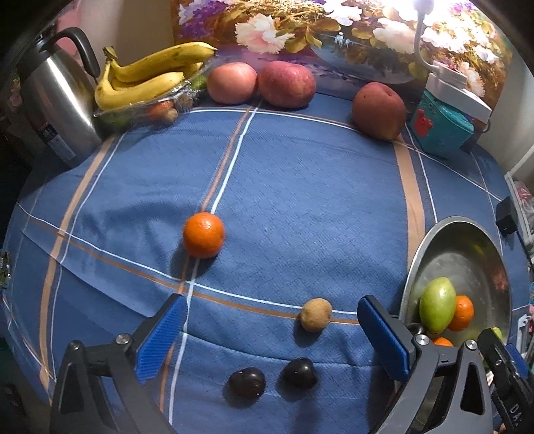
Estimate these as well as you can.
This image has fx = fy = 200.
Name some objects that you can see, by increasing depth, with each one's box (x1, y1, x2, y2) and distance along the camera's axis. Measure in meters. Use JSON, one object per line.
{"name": "dark plum", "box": [228, 367, 266, 399], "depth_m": 0.116}
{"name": "dark plum", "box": [282, 358, 318, 389], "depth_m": 0.119}
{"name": "dark plum", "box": [407, 322, 428, 336], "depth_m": 0.129}
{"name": "orange tangerine", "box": [183, 212, 225, 259], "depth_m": 0.145}
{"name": "red apple", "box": [352, 82, 406, 141], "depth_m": 0.187}
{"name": "red apple", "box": [258, 61, 316, 108], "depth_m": 0.206}
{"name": "red apple", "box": [207, 62, 257, 104], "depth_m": 0.213}
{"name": "clear plastic fruit tray", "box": [93, 62, 212, 132], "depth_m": 0.213}

